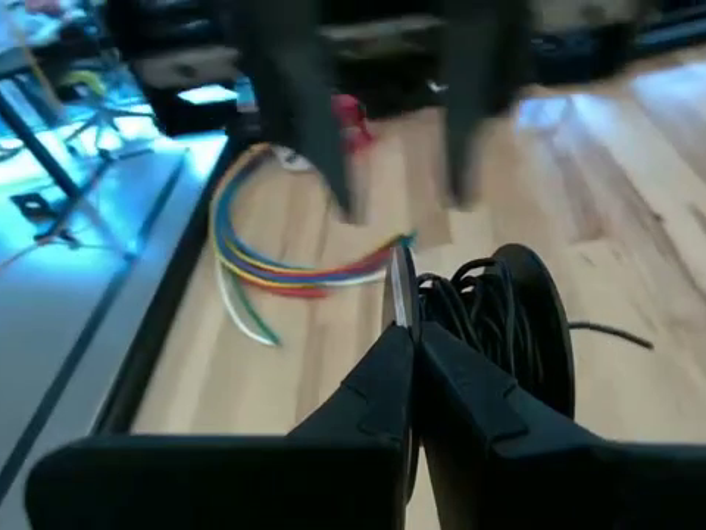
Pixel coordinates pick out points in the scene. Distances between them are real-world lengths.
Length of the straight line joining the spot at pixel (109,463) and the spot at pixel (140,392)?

~16.2 in

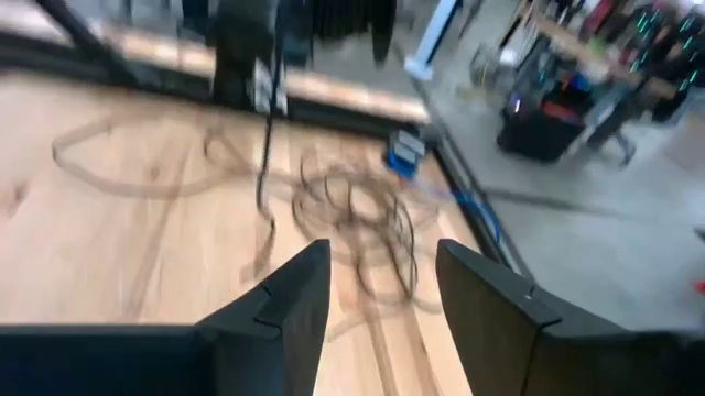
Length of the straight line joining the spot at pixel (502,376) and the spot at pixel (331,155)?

~19.6 in

